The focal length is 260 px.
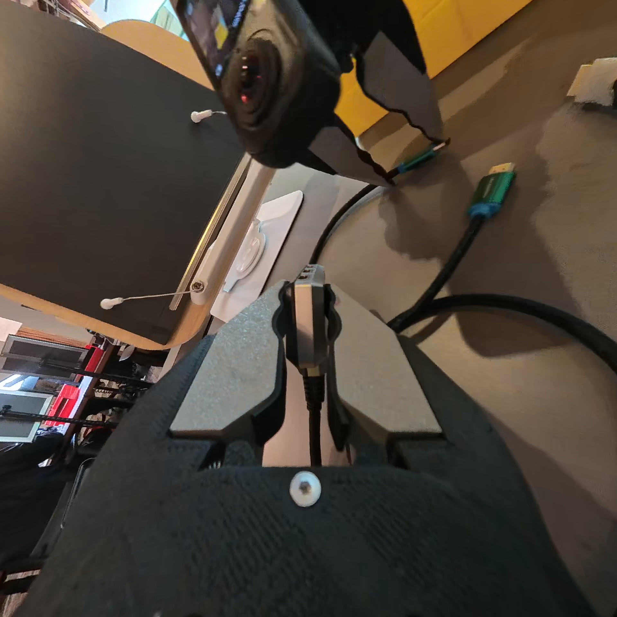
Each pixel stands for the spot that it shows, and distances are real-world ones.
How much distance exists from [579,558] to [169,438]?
14.7cm

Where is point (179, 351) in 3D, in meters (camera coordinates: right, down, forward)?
(-0.260, 0.086, 0.521)

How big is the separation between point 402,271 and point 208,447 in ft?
0.592

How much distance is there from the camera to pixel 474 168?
0.190 meters

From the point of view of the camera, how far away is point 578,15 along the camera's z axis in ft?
0.582

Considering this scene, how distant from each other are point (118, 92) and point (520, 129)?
1.267 feet

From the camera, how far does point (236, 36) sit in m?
0.089

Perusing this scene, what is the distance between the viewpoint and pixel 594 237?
0.413 feet

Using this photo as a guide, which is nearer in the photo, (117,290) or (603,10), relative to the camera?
(603,10)

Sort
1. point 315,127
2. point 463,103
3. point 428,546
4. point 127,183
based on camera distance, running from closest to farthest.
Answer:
point 428,546 → point 315,127 → point 463,103 → point 127,183

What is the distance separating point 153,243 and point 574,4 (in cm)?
38.8

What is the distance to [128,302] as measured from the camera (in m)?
0.258

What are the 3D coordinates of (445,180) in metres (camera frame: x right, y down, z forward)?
(0.108, -0.102, 0.205)

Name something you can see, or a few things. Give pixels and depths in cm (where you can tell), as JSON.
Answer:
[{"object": "thick black cable", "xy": [538, 307]}, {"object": "white stand", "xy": [267, 233], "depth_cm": 41.8}, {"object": "small grey metal switch", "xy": [308, 320], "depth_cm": 11.3}]

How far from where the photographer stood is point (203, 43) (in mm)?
102

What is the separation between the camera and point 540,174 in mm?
155

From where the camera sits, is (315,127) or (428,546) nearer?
(428,546)

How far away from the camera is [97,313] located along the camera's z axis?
0.253m
